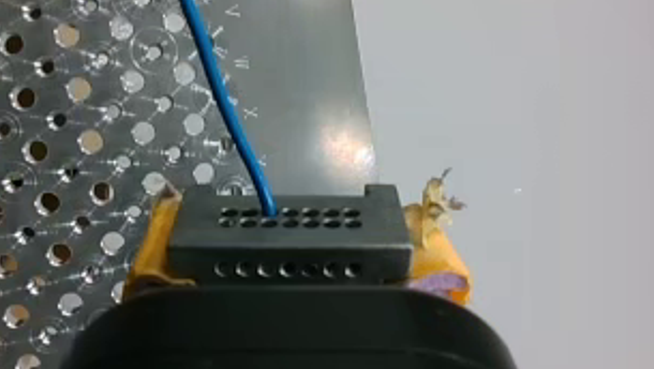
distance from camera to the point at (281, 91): 269 mm
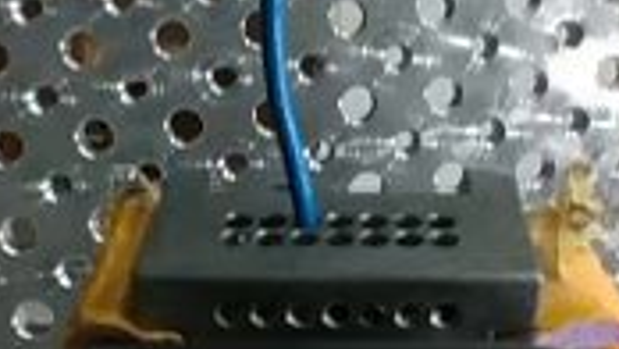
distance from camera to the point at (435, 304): 109 mm
